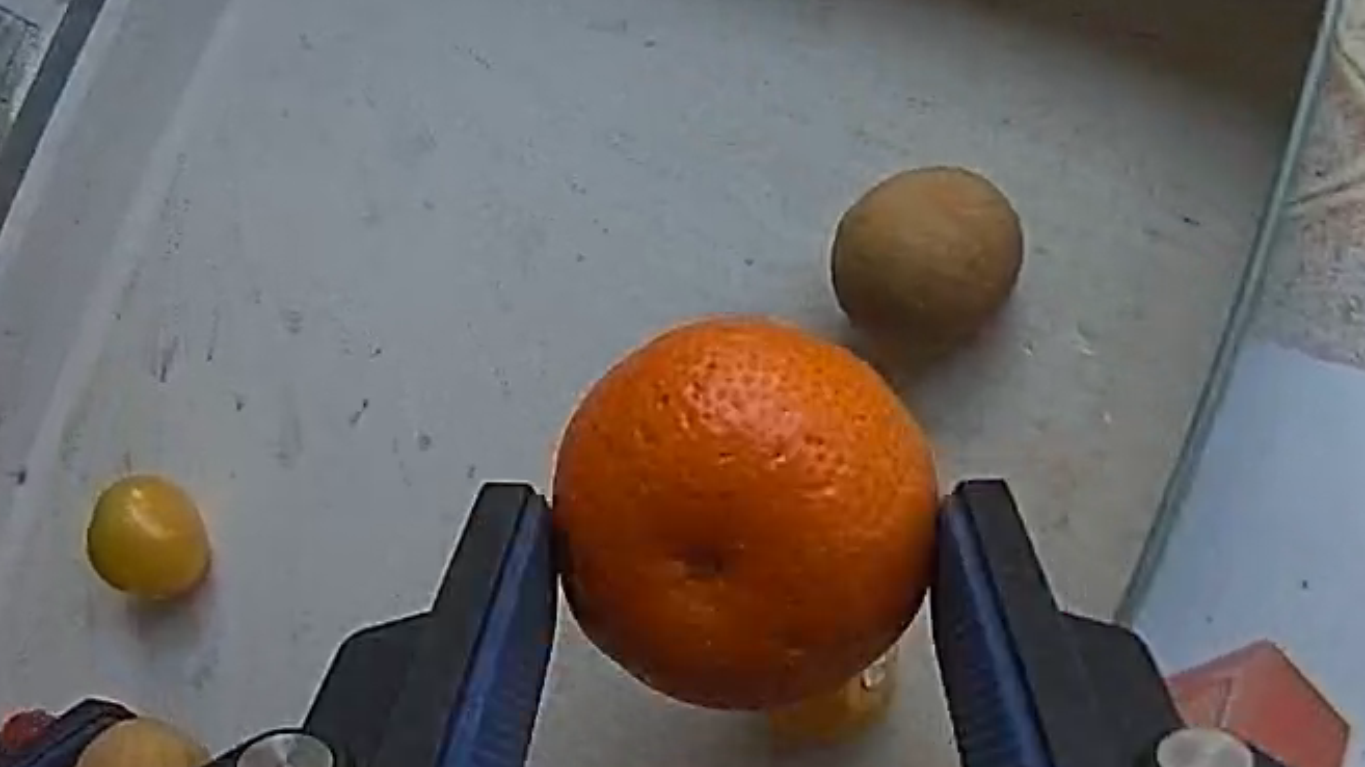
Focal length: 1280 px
[request] The gripper's maximum opening is 0.4 in. Is the tan fruit located at (x=925, y=258) narrow enough to go between the fingers? True or false?
[reply] False.
[request] what sideways direction should the tan fruit located at (x=925, y=258) move in to be centred in the image horizontally?
[reply] Left.
